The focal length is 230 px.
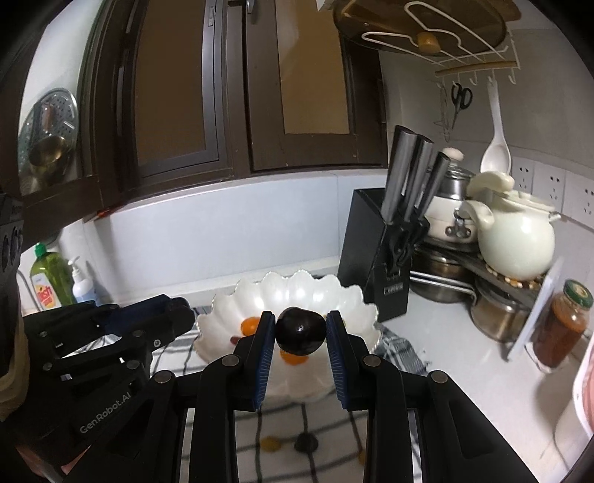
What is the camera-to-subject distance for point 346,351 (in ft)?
0.283

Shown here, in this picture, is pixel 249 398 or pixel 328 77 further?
pixel 328 77

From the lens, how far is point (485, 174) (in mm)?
247

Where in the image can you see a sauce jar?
(560,327)

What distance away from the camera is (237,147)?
0.448m

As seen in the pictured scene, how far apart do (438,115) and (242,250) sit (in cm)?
59.9

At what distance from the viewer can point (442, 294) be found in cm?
41.7

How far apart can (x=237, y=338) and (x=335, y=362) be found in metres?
0.310

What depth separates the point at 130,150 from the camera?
429 mm

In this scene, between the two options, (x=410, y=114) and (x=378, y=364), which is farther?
(x=410, y=114)

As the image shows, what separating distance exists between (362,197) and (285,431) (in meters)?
0.359

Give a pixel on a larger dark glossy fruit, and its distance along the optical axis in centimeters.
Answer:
(300, 331), 11.4 centimeters

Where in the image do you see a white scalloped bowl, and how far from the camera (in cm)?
(356,297), 38.4 cm

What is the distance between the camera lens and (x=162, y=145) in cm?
46.0

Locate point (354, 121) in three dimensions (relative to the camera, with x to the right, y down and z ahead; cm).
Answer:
(13.5, -33.7, 49.4)

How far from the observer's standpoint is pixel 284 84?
421 mm

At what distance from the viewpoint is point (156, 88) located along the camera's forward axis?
38.9 centimetres

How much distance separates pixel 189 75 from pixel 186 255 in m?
0.467

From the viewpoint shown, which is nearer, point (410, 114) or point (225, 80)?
point (225, 80)

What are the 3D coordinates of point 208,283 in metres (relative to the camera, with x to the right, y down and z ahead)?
(-0.202, 0.060, 0.475)
